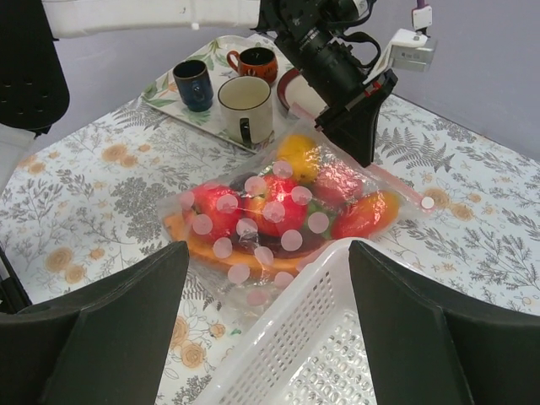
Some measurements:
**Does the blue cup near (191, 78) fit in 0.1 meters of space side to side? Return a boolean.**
True

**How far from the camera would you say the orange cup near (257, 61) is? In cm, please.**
67.4 centimeters.

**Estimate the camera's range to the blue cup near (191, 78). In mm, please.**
589 millimeters.

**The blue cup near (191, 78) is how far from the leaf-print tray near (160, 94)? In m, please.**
0.150 meters.

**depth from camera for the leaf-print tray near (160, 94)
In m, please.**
0.705 meters.

